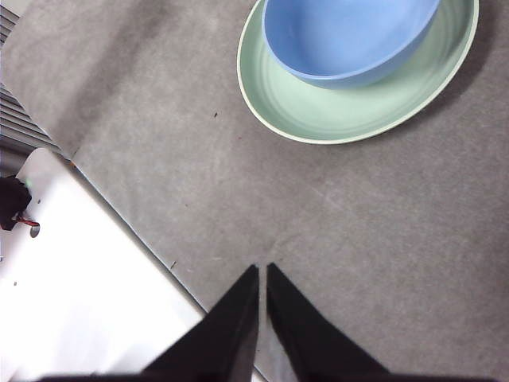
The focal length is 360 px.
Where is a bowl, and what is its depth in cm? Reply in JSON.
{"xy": [336, 44], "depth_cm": 32.4}
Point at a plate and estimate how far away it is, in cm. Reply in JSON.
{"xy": [303, 111], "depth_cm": 32.3}
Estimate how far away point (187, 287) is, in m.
0.338
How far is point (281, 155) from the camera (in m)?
0.329
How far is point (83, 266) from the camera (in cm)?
40.3
